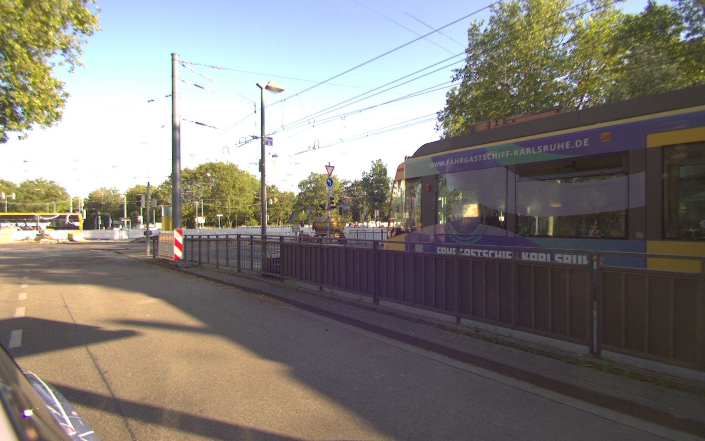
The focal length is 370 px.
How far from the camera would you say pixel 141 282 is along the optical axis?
362 inches

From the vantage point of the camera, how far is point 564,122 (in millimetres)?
6089

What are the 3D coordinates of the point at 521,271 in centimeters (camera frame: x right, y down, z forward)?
(182, 52, 381)

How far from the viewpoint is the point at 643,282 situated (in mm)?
3060

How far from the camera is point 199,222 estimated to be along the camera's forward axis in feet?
231

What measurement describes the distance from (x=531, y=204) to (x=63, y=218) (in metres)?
58.3

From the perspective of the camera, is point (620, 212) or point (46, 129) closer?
point (620, 212)

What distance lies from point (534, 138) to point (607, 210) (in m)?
1.62

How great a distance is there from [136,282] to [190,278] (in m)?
1.26

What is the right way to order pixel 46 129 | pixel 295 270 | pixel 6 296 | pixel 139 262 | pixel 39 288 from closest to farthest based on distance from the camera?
pixel 295 270
pixel 6 296
pixel 39 288
pixel 139 262
pixel 46 129

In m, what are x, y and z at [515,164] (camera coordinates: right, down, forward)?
(3.00, -0.94, 6.53)

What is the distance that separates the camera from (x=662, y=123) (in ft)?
16.3

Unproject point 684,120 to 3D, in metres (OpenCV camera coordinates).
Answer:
(4.45, -1.26, 4.83)

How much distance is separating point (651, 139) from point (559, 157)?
1168mm

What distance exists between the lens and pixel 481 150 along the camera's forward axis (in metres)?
7.03

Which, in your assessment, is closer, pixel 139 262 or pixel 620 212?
pixel 620 212

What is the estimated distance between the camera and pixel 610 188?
17.7ft

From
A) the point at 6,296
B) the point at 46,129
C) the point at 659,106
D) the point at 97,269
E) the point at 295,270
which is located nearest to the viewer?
the point at 659,106

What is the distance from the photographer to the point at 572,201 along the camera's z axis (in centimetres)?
582

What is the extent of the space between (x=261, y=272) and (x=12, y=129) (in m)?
16.6

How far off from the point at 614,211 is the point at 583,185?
1.85ft

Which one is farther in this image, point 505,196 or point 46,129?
point 46,129

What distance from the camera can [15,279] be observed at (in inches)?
412
